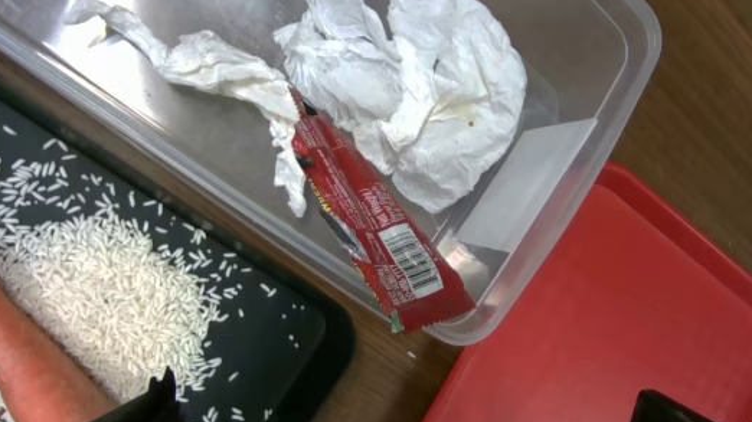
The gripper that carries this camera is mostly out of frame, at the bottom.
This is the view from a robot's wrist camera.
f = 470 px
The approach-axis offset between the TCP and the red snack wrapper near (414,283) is 9.5 cm.
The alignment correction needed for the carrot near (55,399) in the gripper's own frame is 16.5 cm to the left and 8.8 cm down.
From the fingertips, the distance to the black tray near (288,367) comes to 19.9 cm.
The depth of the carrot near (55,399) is 21.8 cm.
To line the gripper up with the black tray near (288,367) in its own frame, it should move 7.0 cm to the left and 11.4 cm down.
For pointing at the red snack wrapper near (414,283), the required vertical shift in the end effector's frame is down.
